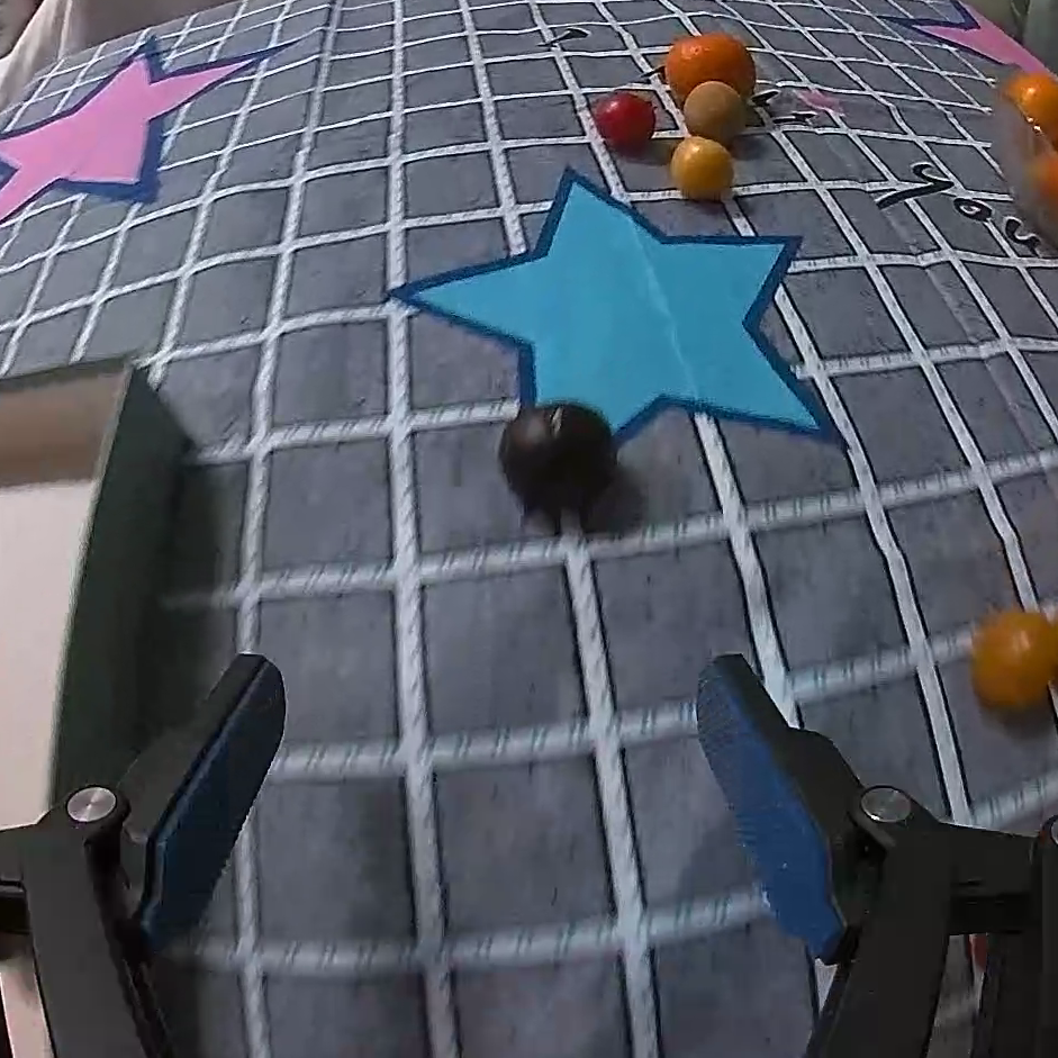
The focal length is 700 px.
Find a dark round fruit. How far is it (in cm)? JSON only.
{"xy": [553, 446], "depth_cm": 15.1}
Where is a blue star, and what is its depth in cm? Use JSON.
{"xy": [623, 319], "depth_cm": 19.4}
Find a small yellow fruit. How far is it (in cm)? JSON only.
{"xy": [716, 106], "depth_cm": 22.6}
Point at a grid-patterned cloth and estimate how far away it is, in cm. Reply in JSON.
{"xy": [485, 939], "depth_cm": 11.5}
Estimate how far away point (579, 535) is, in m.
0.160
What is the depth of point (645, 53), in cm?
29.0
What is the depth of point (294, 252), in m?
0.225
